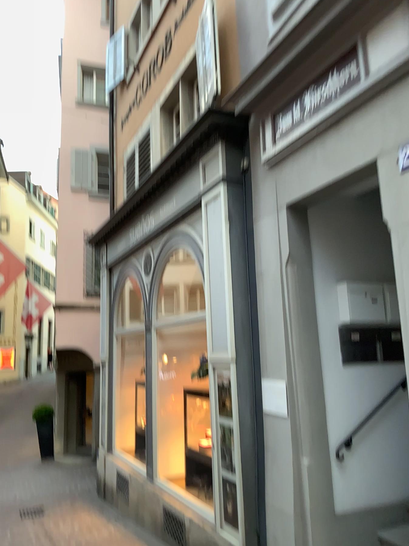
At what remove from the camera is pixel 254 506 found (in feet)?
13.6

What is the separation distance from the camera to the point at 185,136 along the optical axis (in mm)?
4885

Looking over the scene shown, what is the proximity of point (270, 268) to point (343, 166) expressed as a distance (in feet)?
3.72

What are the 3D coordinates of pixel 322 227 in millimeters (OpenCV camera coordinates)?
(1031, -393, 4218)

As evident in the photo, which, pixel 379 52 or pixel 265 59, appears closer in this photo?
pixel 379 52

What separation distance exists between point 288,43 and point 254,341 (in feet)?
8.31

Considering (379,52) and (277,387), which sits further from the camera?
(277,387)

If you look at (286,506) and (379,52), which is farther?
(286,506)

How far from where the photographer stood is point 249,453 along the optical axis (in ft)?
13.8

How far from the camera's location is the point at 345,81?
3272mm

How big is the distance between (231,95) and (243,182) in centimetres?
86

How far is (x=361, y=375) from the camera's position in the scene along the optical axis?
407 centimetres

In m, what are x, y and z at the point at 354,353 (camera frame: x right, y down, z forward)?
(1.25, 0.67, 4.07)

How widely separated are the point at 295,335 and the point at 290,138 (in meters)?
1.58

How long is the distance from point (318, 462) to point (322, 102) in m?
2.71

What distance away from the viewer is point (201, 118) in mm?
4692

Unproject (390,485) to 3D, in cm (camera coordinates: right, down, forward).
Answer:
(154, 175, 403)

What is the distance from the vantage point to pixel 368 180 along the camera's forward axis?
10.9 ft

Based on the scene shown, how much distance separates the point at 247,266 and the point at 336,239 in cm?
86

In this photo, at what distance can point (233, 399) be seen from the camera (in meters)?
4.46

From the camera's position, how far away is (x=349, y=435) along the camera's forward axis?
3.95 m
